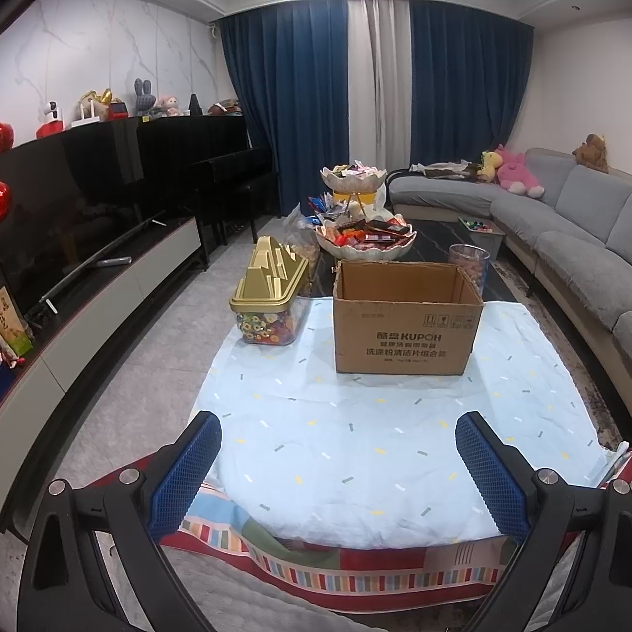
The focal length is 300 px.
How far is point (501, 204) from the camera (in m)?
1.700
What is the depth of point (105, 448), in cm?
79.6
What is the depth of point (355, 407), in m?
0.469
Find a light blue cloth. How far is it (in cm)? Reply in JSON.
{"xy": [366, 438], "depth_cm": 42.2}
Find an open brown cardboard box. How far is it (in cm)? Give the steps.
Pixel: (406, 319)
Endpoints: (332, 315), (480, 319)
Span in the image = √((480 - 332)² + (319 - 315)²) = 148 px
Physical span ≈ 23.3 cm
Distance = focal length · physical span / span in the image = 300 · 23.3 / 148 = 47.2 cm
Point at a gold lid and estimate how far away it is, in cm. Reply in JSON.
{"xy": [269, 302], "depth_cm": 54.2}
